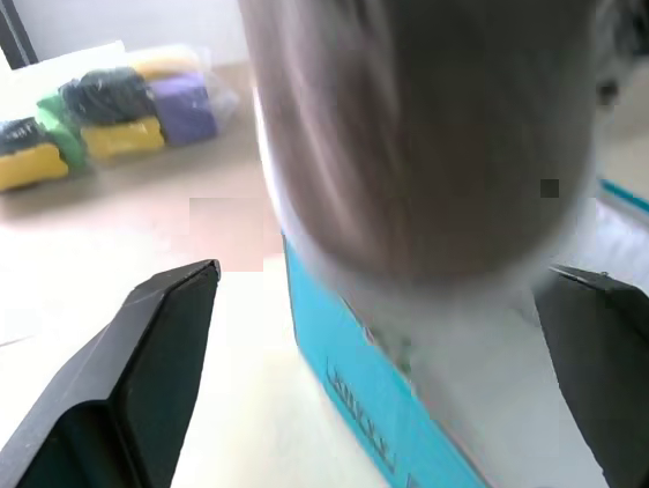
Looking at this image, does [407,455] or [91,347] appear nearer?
[91,347]

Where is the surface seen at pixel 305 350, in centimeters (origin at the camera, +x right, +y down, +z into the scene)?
(-1.0, 5.5, 23.5)

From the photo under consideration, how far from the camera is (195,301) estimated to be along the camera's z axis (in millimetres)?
91

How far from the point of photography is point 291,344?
0.252 m

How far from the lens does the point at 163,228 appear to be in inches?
13.41

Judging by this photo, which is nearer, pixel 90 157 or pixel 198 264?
pixel 198 264

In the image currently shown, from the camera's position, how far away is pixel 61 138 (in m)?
0.370

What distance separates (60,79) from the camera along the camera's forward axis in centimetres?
38.5

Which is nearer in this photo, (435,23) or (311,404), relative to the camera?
(435,23)

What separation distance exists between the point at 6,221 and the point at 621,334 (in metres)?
0.409

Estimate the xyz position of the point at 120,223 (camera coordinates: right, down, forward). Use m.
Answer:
(-0.153, -0.015, 0.347)

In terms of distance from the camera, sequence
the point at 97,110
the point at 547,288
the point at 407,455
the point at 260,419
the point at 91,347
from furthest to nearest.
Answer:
the point at 97,110
the point at 260,419
the point at 407,455
the point at 547,288
the point at 91,347

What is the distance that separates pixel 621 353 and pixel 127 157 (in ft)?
1.360

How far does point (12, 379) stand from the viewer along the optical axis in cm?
24.6

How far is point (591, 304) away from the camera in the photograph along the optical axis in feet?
0.262

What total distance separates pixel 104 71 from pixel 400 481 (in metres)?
0.381

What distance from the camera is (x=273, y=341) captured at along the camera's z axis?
0.835 ft

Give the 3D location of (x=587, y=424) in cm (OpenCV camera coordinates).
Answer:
(4.8, 3.3, 8.0)

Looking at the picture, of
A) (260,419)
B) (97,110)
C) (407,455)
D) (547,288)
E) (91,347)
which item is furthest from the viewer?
(97,110)

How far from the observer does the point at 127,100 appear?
0.383 m

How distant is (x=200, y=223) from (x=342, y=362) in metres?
0.195

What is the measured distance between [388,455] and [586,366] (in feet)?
0.379

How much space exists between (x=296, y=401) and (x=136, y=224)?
0.197 meters
